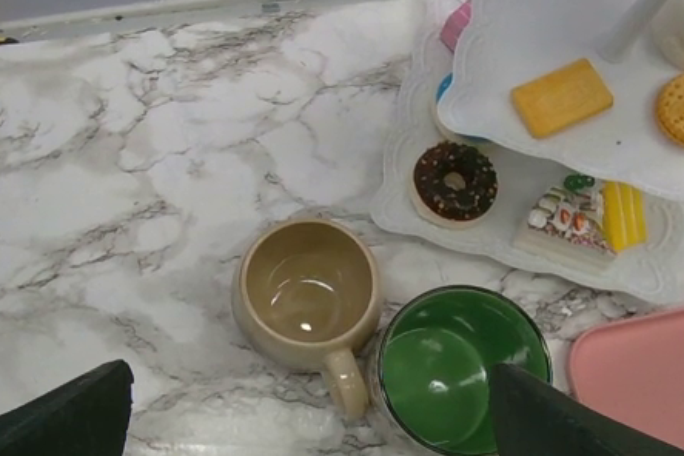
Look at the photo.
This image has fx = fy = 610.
Which way must the yellow slice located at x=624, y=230 move to reach the donut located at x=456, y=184, left or right?
Answer: left
The beige mug is where the donut has to end up. Which way does it move, left or right?
Answer: left
With respect to the picture, does the donut head down or up to reach the beige mug?
Answer: down
